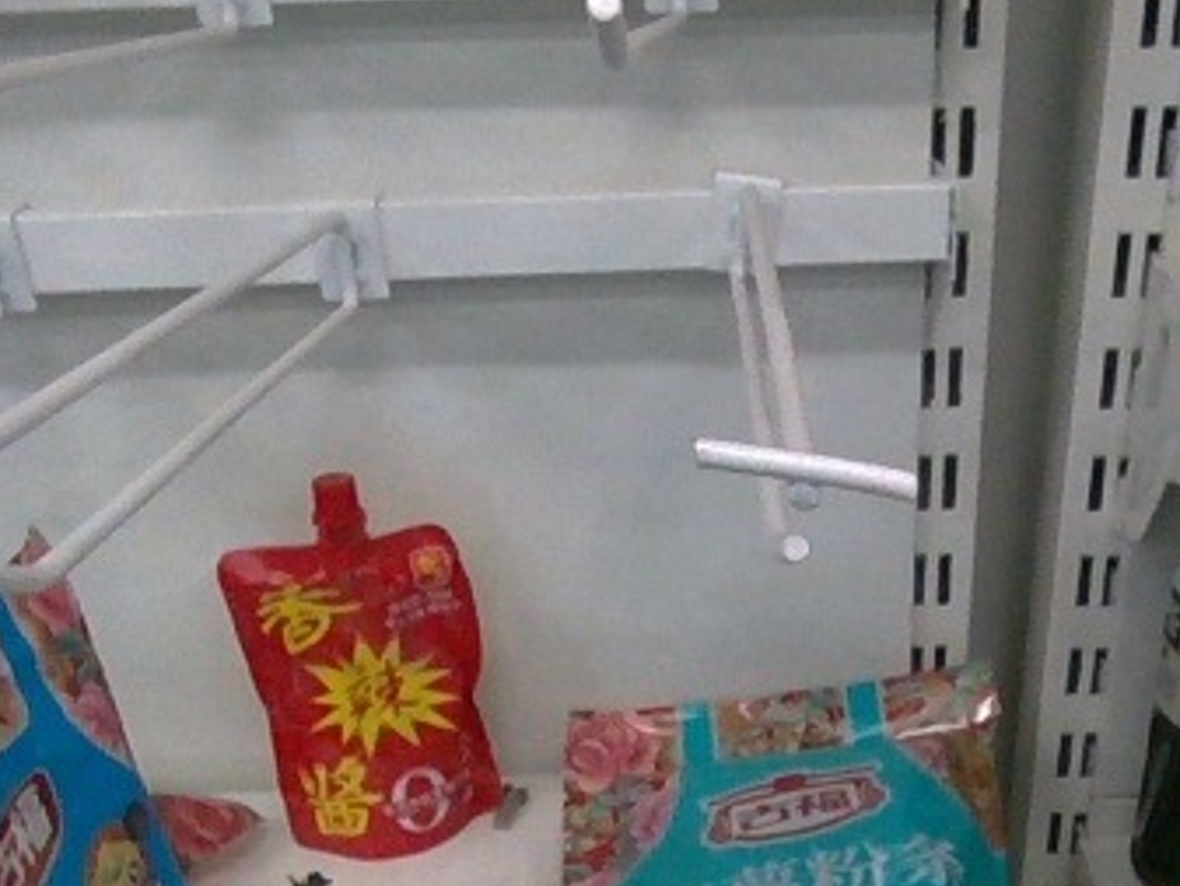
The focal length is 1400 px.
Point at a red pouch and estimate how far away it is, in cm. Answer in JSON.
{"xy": [358, 628], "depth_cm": 57.9}
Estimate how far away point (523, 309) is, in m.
0.562
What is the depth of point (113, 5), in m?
0.467
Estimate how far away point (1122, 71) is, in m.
0.540
